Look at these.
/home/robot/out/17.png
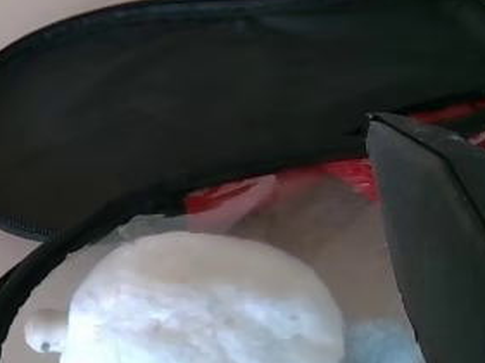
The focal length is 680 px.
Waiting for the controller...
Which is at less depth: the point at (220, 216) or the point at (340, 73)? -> the point at (220, 216)
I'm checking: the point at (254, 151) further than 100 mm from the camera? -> yes
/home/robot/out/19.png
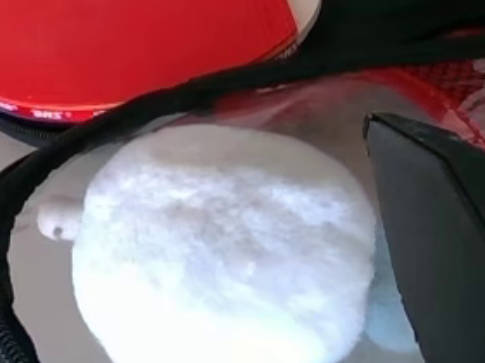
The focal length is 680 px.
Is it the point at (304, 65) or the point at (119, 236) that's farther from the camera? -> the point at (304, 65)
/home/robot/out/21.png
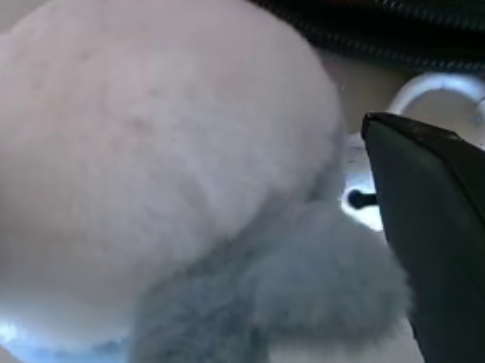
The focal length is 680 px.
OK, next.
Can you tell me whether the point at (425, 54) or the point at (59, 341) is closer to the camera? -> the point at (59, 341)
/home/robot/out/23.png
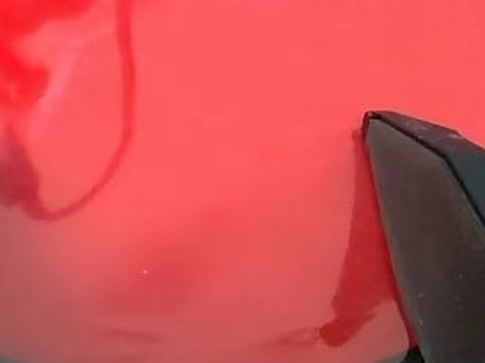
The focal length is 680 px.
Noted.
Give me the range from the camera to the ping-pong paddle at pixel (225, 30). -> about 147 mm
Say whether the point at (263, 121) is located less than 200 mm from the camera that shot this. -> yes
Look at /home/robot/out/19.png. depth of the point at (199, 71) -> about 261 mm
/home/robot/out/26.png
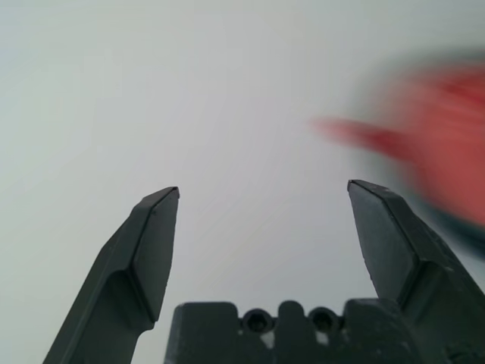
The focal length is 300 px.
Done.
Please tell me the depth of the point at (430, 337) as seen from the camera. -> about 75 mm
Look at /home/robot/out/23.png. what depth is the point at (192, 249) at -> about 127 mm
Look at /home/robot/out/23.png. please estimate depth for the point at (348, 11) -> about 150 mm
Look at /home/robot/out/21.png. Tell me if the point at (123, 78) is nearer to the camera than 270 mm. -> yes
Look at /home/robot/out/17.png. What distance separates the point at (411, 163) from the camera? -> about 112 mm
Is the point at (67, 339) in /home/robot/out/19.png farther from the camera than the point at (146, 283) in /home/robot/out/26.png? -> yes
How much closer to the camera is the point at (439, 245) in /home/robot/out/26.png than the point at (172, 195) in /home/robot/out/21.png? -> 32 mm
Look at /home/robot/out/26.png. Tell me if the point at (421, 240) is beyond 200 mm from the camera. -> no
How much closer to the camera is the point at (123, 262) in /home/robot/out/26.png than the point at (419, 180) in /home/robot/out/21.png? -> 30 mm
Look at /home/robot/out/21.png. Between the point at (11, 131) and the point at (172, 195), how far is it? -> about 30 mm
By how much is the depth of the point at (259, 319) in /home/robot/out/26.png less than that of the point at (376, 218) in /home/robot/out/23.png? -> 66 mm
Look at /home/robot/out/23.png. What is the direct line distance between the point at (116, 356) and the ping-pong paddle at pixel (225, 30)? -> about 71 mm
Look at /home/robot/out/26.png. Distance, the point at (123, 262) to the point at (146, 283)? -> about 11 mm
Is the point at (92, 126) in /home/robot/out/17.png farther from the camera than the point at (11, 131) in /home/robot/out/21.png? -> yes
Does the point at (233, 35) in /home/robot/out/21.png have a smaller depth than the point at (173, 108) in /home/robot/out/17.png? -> yes
